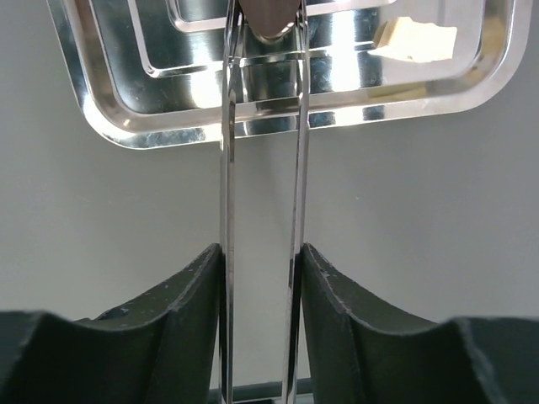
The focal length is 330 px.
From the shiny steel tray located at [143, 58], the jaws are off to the right as seen in the photo.
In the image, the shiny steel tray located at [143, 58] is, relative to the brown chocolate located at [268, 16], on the left.
